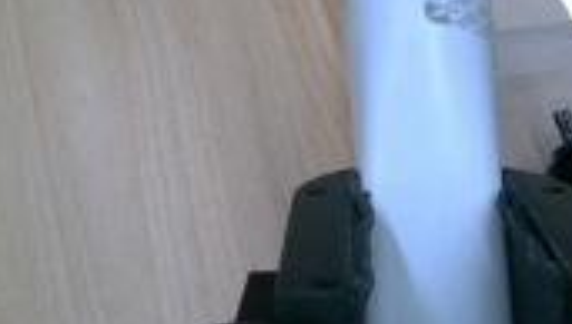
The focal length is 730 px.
Find the distance between the surface at 235,195 and the surface at 115,168. Report lengths in centimeters. Answer: approx. 3.1 centimeters
Find the distance between the surface at 98,25 and the surface at 239,192. Report lengths in centimeters. Answer: approx. 6.3 centimeters
Find the distance between the surface at 75,45 and the surface at 316,118. Report lengths in centimeters. Answer: approx. 6.8 centimeters
Tell me how far into the scene the surface at 98,25 sits, measured from the camera. Report lengths in centimeters. Answer: approx. 20.0 centimeters
What distance is the surface at 235,195 from the camera at? Report lengths in centimeters. Answer: approx. 17.5 centimeters
the depth at the surface at 115,168? Report lengths in centimeters. Answer: approx. 18.3 centimeters
the depth at the surface at 239,192? Report lengths in centimeters. Answer: approx. 17.5 centimeters
So how far away from us is the surface at 75,45 in this picture? Report lengths in centimeters. Answer: approx. 19.8 centimeters
